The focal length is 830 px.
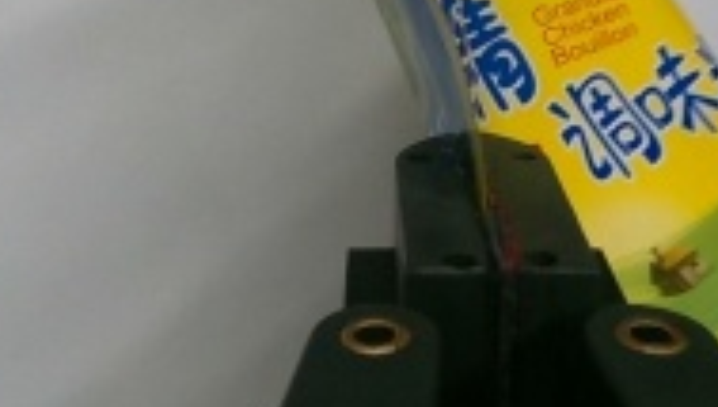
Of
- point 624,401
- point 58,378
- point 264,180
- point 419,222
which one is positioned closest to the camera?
point 624,401

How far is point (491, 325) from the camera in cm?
8.3

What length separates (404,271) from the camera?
83mm

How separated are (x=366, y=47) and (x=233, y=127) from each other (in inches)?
1.72

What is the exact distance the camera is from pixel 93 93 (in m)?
0.208

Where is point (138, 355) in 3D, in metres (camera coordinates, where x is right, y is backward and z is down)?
(-0.047, -0.180, 0.032)

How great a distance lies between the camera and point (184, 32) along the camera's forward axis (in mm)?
219

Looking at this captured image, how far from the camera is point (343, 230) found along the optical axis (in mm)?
199

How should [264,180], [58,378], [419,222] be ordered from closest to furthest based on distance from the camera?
[419,222] < [58,378] < [264,180]

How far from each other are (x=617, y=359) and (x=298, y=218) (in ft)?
0.437

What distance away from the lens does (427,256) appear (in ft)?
0.277

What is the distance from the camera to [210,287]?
0.189 m

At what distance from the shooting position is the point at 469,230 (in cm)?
9.0

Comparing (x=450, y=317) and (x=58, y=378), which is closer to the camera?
(x=450, y=317)

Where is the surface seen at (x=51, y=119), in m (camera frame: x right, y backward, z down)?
(-0.075, -0.203, -0.021)

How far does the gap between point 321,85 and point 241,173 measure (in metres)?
0.033

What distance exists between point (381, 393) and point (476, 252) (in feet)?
0.078

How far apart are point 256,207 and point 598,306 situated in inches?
4.98

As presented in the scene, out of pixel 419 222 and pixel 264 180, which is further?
pixel 264 180

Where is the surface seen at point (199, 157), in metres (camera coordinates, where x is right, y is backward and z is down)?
(-0.039, -0.203, -0.011)

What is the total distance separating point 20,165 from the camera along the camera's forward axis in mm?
197

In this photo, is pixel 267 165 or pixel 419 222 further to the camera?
pixel 267 165

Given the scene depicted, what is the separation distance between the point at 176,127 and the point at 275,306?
5.3cm
